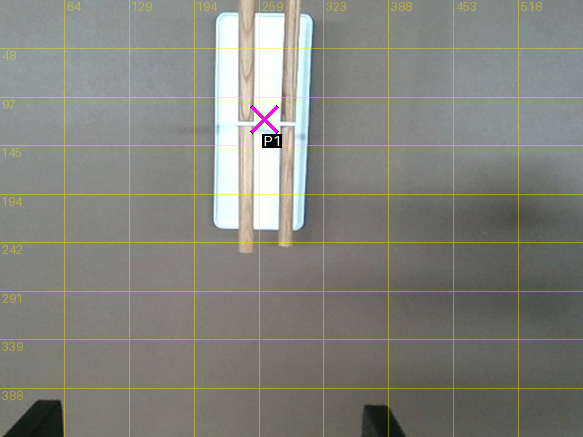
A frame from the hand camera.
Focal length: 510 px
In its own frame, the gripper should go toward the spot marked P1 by 3.0 cm to the right and 16.0 cm up.
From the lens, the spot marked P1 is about 54.8 cm away.
